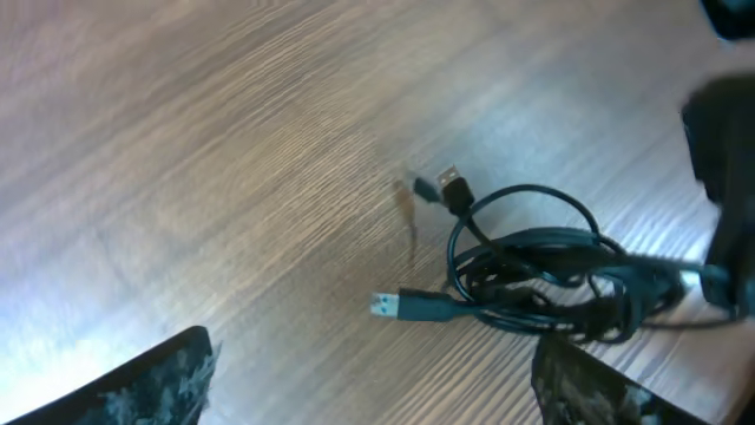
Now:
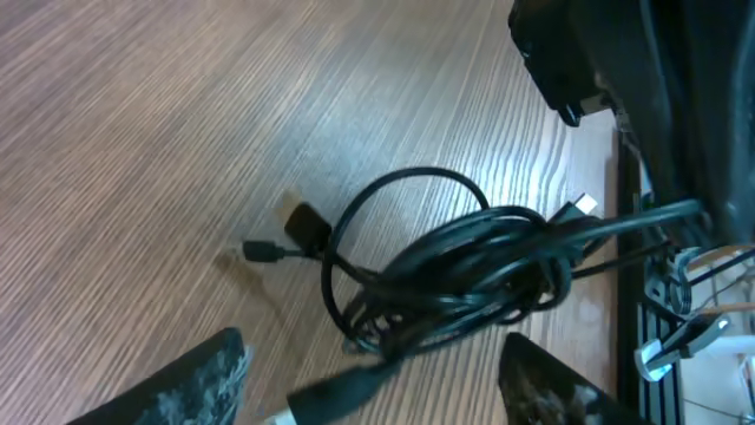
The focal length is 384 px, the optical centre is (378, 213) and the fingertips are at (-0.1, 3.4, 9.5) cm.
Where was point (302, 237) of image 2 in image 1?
[453, 200]
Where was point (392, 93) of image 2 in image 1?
[579, 118]
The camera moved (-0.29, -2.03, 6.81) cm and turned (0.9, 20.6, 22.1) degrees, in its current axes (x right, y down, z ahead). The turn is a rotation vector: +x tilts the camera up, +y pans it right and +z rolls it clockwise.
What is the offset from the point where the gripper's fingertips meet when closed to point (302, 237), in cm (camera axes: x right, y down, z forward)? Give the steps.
Match in image 1: (453, 200)
Lens distortion: small
Without the rotation = (453, 200) rotated by (-0.9, -20.6, -22.1) degrees = (308, 205)
Parallax in y = 205 − 237 = -32 px
Pixels from centre = 205 − 213 = -8 px
Depth = (focal length × move down − pixels from centre × move ahead) ÷ parallax = (384 × (-2.03) − (-8) × 6.81) ÷ (-32) = (-779.52 − (-54.48)) ÷ (-32) = -725.04 ÷ (-32) = 22.7 cm
Right of the camera = (x − centre x) × depth ÷ focal length = (302 − 378) × 22.7 ÷ 384 = -4.5 cm
Down from the camera = (y − centre y) × depth ÷ focal length = (237 − 213) × 22.7 ÷ 384 = 1.4 cm
From the fingertips = (right, down, depth) − fingertips = (-4.5, 1.4, 22.7) − (-0.1, 3.4, 9.5) = (-4.4, -2.0, 13.2) cm
If I closed now, would that point be between the fingertips? no
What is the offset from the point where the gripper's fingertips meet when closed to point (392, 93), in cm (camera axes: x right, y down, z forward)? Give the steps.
Match in image 1: (579, 118)
Lens distortion: small
Without the rotation = (579, 118) rotated by (-0.9, -20.6, -22.1) degrees = (385, 96)
Parallax in x = 385 − 392 = -7 px, too small to triangulate
Depth by eye ≈ 32.6 cm
Right of the camera = (x − centre x) × depth ÷ focal length = (392 − 378) × 32.6 ÷ 384 = 1.2 cm
Down from the camera = (y − centre y) × depth ÷ focal length = (93 − 213) × 32.6 ÷ 384 = -10.2 cm
From the fingertips = (right, down, depth) − fingertips = (1.2, -10.2, 32.6) − (-0.1, 3.4, 9.5) = (1.3, -13.6, 23.1) cm
If I closed now, would that point be between the fingertips? no
